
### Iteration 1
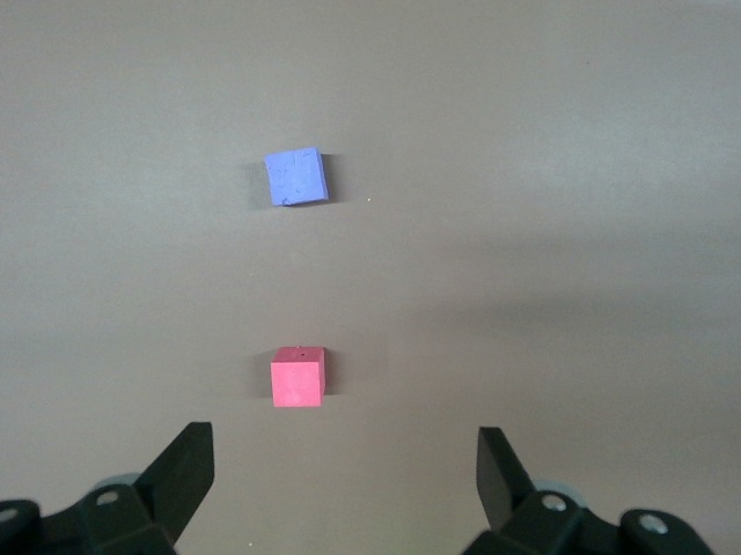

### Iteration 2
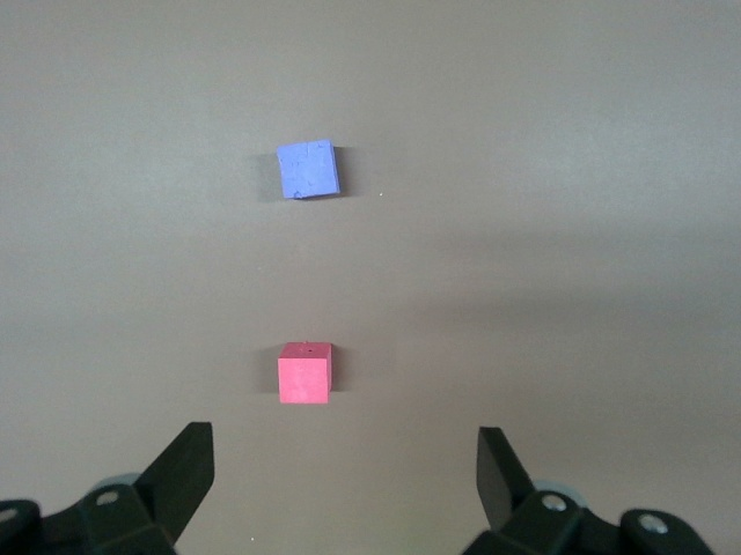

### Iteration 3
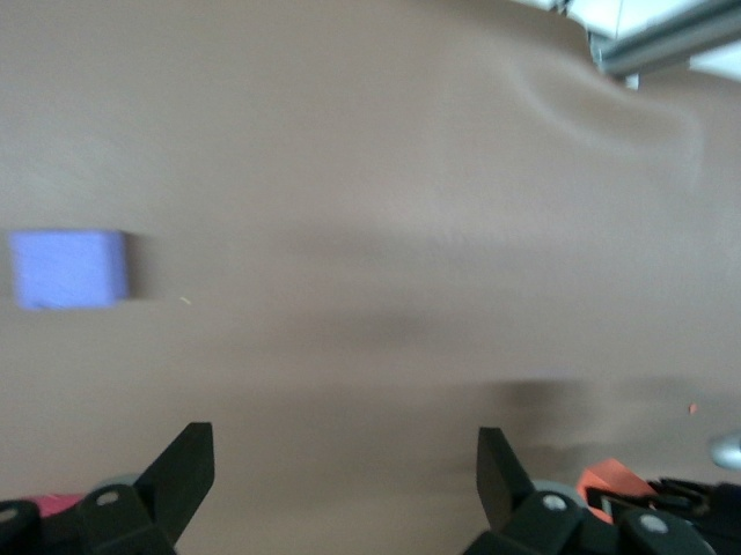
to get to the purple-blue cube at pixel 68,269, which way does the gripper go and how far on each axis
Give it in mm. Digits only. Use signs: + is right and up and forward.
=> -225, 57, 182
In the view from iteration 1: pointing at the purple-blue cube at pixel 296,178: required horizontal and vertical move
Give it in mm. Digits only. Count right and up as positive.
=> -79, 150
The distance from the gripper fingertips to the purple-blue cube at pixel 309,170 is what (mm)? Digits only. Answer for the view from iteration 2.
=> 392
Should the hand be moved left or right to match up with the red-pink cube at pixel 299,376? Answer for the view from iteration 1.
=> left
